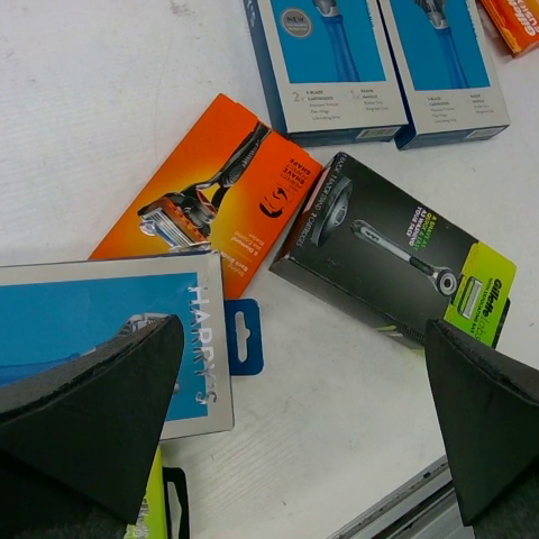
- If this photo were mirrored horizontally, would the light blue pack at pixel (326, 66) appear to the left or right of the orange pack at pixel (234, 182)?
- left
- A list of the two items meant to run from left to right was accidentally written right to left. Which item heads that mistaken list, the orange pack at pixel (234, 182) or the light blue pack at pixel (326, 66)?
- the light blue pack
